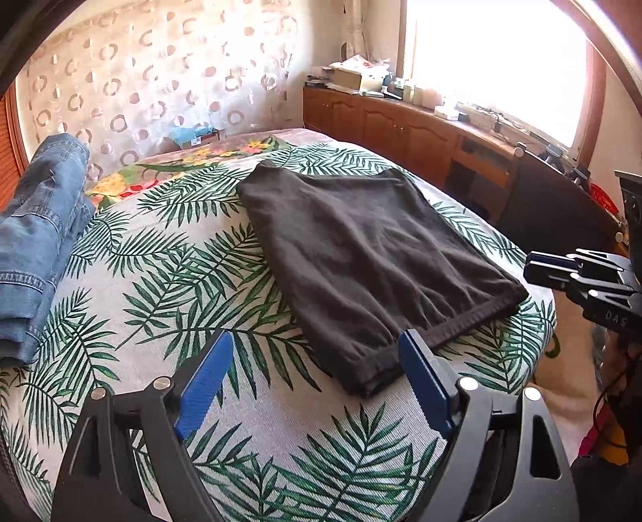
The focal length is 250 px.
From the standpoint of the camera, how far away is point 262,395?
13.6 cm

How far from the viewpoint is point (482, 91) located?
3.278 ft

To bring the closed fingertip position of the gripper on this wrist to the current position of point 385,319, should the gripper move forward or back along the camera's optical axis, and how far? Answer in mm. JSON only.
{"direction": "forward", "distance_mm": 32}

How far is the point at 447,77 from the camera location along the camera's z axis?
1139mm

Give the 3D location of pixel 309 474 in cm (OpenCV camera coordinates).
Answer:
(-0.3, 11.3, 10.3)

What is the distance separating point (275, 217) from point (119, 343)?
7.04 inches

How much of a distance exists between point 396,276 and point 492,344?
104mm

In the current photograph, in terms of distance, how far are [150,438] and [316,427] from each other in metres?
0.103

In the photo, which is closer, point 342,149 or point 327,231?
point 327,231

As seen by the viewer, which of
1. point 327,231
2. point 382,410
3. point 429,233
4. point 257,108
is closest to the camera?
point 382,410

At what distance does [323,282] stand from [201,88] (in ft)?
6.595

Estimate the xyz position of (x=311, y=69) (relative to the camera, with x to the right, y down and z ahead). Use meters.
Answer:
(-0.028, -1.736, 1.632)

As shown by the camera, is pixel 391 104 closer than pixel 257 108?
Yes

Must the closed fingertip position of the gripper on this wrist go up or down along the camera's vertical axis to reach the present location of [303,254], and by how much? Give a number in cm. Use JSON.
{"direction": "up", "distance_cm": 4.7}

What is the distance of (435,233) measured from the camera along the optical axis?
0.244 meters

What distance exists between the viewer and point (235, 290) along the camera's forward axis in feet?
0.629

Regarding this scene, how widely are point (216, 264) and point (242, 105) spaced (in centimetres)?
196.5

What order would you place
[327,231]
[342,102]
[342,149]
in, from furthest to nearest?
[342,102], [342,149], [327,231]

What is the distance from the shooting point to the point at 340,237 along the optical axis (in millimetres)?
210

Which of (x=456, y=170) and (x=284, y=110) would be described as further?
(x=284, y=110)

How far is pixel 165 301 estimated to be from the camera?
0.592 feet

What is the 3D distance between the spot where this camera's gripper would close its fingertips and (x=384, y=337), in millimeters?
51

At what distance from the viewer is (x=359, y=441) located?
0.386ft

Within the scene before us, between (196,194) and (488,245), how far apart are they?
384 mm

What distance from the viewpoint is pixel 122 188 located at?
828mm

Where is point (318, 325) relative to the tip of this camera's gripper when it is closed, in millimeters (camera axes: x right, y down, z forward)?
(3, 1, 28)

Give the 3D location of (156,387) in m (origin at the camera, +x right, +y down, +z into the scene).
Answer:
(-0.052, 0.039, 0.063)
